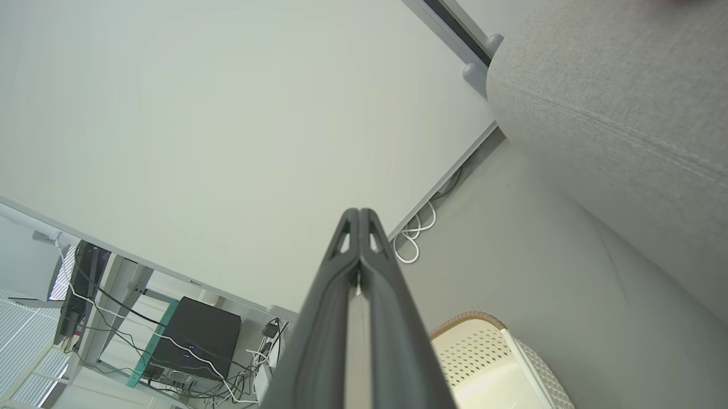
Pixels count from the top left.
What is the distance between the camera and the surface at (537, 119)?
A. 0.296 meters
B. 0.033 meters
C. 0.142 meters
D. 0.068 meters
A. 0.296 meters
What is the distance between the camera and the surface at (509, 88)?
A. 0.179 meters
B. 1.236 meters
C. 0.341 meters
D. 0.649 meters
C. 0.341 meters
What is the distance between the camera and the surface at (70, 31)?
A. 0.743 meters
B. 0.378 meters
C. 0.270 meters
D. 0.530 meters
D. 0.530 meters
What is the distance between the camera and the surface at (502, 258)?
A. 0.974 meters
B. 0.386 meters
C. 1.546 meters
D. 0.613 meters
D. 0.613 meters
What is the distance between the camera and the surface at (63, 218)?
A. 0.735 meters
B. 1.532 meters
A. 0.735 meters
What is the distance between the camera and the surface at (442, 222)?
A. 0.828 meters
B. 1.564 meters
A. 0.828 meters
